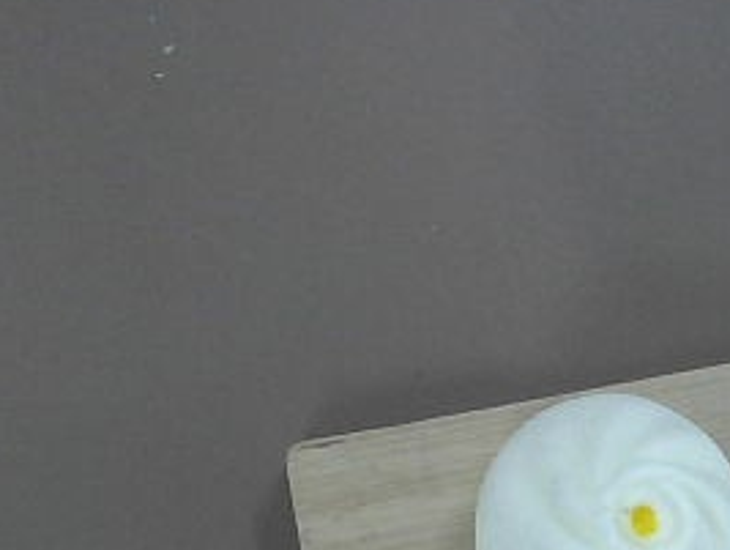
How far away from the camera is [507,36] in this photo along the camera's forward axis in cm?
33.1

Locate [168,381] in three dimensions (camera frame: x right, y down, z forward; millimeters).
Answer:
(-47, 26, 308)

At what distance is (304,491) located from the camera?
11.30 inches

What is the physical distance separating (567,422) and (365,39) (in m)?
0.121

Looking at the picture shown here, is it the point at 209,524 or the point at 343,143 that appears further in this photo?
the point at 343,143

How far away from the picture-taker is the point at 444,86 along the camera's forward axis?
32.8cm

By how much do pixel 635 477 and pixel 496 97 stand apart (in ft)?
0.382

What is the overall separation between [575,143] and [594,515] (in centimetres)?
11.1

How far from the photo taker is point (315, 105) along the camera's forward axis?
1.070 feet

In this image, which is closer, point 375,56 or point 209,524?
point 209,524

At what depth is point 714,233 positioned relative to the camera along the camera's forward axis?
0.317 m

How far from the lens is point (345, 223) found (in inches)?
12.52

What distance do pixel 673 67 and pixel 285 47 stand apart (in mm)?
100

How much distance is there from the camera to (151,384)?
30.8 centimetres

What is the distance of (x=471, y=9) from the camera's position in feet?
1.093

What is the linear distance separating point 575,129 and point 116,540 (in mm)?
151

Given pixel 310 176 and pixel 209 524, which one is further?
pixel 310 176

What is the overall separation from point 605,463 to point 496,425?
41 millimetres

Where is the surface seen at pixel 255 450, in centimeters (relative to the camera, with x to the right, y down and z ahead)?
(-2.6, 4.2, 30.3)

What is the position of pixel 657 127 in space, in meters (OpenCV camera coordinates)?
(0.075, -0.038, 0.325)

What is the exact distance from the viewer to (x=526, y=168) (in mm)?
322
